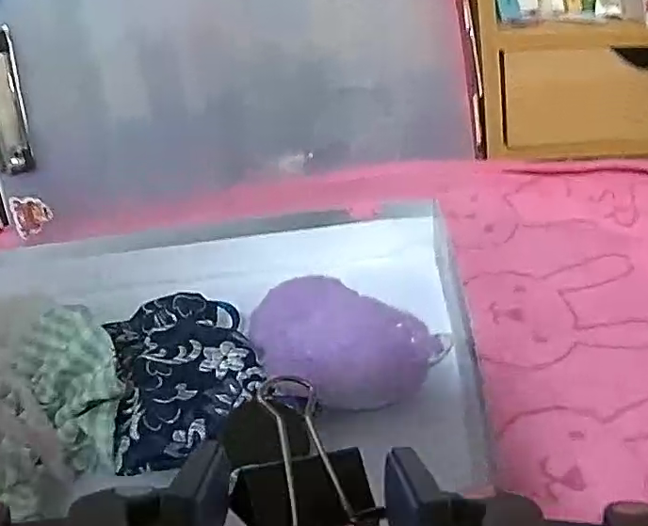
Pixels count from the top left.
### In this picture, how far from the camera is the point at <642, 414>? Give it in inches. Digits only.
10

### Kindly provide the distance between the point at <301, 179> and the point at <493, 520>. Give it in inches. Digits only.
15

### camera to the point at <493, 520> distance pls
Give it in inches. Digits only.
3

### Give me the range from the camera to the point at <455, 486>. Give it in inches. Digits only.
9

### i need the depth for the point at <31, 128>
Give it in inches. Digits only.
17

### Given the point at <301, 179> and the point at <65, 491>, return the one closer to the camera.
point at <65, 491>

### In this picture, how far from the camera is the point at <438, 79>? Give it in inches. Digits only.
17

